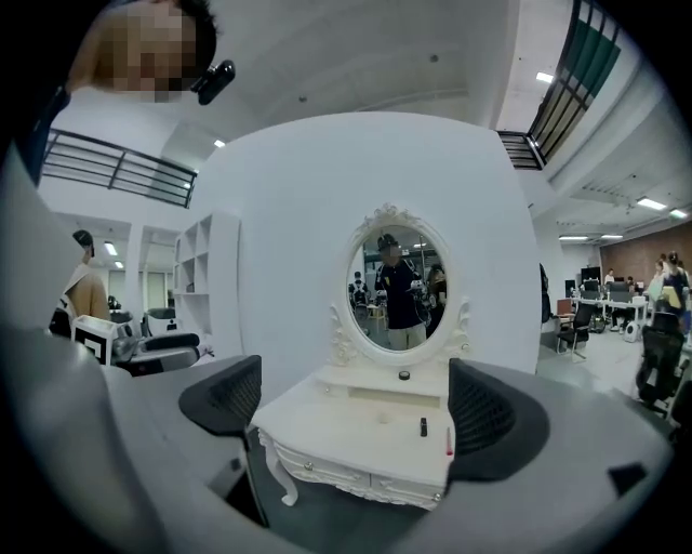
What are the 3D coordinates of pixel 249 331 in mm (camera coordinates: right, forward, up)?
(-800, 1159, -424)

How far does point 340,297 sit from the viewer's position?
79.3cm

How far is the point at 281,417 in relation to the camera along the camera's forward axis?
19.81 inches

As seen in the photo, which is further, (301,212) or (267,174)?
(267,174)

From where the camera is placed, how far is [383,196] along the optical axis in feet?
2.479

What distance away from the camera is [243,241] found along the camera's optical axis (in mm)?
1216

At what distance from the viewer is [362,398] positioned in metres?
0.624

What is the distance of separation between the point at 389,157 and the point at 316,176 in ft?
1.525

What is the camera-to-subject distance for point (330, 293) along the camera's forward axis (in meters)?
0.858

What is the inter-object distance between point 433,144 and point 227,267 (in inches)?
64.62

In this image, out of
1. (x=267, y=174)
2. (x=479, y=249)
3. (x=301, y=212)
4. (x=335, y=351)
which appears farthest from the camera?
(x=267, y=174)

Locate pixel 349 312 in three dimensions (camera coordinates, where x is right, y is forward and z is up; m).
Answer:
(0.004, 0.792, -0.164)

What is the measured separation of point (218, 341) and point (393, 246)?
141.4 centimetres

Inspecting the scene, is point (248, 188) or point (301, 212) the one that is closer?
point (301, 212)

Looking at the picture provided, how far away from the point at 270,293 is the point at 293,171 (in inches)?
34.81

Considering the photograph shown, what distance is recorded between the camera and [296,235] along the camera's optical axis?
96.8 cm

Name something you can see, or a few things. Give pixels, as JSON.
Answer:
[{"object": "tube", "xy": [423, 427]}]

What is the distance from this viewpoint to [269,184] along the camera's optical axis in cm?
111.9
